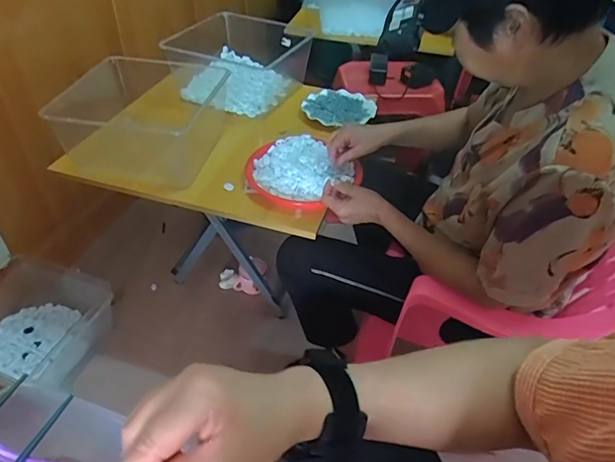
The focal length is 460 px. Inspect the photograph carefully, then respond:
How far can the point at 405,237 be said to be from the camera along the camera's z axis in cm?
80.7

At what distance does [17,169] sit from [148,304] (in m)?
0.52

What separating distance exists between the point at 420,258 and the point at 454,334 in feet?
0.65

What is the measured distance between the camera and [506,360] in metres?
0.40

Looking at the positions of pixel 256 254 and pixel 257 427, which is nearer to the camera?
pixel 257 427

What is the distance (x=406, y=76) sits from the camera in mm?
1514

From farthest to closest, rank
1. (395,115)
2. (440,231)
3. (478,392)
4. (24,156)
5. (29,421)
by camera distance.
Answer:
(395,115), (24,156), (29,421), (440,231), (478,392)

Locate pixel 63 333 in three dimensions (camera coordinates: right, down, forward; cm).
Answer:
(-65.3, 27.4, 124.2)

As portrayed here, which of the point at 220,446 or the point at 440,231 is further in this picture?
the point at 440,231

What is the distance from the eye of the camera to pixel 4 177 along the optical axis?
3.876 ft

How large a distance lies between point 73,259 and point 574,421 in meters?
1.33

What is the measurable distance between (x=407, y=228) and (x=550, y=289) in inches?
9.70

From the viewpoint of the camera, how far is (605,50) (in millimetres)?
573

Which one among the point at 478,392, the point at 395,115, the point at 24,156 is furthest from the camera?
the point at 395,115

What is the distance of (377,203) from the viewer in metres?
0.83

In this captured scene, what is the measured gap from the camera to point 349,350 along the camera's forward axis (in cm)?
113.2

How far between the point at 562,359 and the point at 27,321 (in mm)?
1304

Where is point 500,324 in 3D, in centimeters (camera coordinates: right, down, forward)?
(31.5, 15.3, 75.6)

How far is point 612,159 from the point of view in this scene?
0.54 meters

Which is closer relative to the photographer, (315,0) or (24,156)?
(24,156)

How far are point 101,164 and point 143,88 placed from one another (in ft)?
1.18

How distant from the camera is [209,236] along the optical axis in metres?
1.39

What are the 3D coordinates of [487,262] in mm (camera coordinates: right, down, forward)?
(262, 46, 678)
